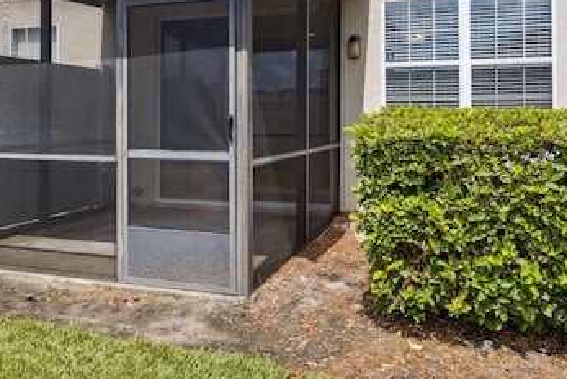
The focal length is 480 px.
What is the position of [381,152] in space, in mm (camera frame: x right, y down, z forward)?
(656, -249, 3133)

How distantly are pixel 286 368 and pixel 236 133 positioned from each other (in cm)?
168

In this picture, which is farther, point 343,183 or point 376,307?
point 343,183

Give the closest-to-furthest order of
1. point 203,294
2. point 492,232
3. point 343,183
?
point 492,232 → point 203,294 → point 343,183

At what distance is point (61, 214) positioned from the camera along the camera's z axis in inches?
200

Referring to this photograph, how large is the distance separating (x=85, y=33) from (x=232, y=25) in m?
1.78

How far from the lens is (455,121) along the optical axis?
3.12 meters

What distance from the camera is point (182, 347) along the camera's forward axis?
327 centimetres

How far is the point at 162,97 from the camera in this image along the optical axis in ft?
13.0

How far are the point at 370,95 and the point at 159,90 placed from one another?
267 centimetres

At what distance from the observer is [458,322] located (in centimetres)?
331

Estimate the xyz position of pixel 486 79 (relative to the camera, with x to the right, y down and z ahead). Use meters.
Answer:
(2.26, -1.23, 5.04)

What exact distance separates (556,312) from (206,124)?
2.74 m

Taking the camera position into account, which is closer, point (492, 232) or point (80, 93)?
point (492, 232)

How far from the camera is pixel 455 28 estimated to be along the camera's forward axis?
512 centimetres

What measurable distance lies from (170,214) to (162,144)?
57cm

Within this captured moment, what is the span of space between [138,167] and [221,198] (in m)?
0.79

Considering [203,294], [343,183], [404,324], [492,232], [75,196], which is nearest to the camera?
[492,232]

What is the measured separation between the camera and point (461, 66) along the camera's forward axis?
5118mm

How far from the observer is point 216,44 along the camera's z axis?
3.71 m

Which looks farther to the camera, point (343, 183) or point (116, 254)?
point (343, 183)

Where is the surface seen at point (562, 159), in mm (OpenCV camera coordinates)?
(1648, -175, 2664)

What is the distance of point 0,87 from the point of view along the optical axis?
490 centimetres
